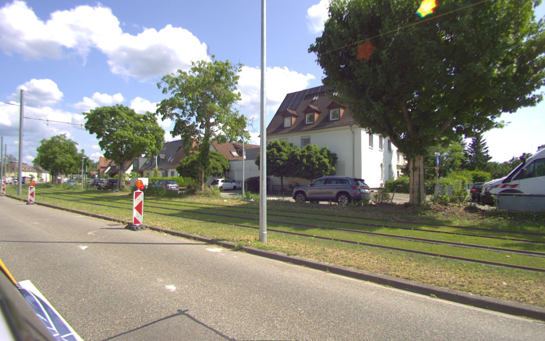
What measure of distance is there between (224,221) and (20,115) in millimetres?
27488

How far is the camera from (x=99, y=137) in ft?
108

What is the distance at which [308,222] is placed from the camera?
39.9ft

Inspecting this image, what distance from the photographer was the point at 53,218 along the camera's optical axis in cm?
1436

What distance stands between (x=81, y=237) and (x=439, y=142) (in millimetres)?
14959

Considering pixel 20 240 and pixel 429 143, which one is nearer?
pixel 20 240

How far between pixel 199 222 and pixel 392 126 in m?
10.5

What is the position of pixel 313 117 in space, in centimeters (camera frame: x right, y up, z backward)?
(490, 548, -3074)

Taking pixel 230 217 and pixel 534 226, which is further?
pixel 230 217

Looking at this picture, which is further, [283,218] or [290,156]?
[290,156]

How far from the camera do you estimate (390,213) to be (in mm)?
13120

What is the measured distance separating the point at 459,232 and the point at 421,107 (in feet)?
16.9

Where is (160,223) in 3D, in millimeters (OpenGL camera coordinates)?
(-4566, -2206, -11996)

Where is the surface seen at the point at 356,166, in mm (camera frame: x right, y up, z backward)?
(8227, 327, -26546)

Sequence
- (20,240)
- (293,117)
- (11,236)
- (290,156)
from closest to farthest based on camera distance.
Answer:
(20,240) → (11,236) → (290,156) → (293,117)

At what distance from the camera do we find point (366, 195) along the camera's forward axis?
1514cm

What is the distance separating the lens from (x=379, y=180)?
29.6m

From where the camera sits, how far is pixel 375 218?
12446 millimetres

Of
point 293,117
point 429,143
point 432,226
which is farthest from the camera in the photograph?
point 293,117

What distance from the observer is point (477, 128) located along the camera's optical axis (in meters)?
12.4

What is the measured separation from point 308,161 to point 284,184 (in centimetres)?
688

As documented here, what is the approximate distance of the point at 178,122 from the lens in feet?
83.1

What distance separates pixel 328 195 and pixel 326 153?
10707 millimetres
